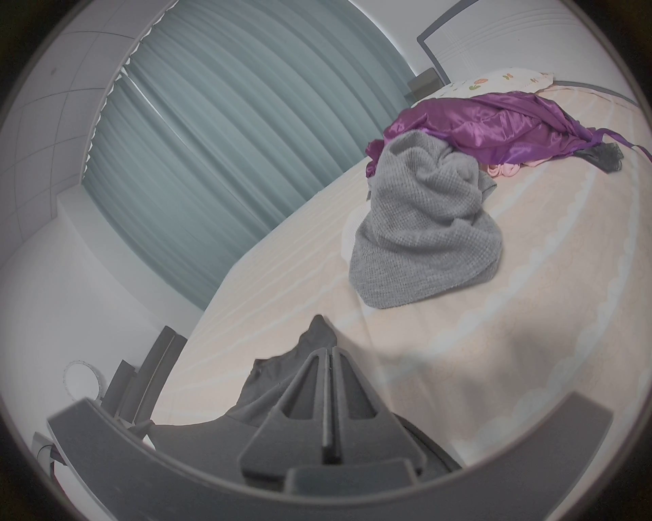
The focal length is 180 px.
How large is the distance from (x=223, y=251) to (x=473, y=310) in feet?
6.243

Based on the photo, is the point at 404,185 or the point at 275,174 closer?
the point at 404,185

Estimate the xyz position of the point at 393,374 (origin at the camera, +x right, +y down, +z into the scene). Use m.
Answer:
(0.056, 0.093, 0.123)

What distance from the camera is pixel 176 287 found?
191.1 centimetres

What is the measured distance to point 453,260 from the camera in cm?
12.3

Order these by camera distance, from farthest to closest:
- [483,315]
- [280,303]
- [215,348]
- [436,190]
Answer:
[215,348] > [280,303] > [436,190] > [483,315]

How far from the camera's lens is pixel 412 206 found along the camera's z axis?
144 millimetres

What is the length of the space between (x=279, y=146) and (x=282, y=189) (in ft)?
1.064

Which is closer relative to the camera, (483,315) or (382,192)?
(483,315)

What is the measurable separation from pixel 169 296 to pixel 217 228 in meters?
1.361

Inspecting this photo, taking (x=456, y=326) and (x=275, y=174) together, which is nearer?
(x=456, y=326)

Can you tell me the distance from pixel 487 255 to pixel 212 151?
166.1 centimetres

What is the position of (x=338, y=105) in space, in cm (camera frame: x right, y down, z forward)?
(8.8, -109.6, 99.6)

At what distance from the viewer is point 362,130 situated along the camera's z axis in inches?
43.16

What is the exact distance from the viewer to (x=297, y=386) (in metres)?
0.061

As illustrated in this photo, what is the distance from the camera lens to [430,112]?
172mm

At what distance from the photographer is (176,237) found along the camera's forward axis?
4.960ft

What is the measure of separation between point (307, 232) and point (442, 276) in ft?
1.574

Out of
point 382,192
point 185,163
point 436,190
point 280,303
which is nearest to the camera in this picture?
point 436,190

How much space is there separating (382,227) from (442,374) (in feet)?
0.429

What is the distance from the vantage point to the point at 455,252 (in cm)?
12.1

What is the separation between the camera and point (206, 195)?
1.308m

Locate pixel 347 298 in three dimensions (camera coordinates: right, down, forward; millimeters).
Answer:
(28, 49, 225)
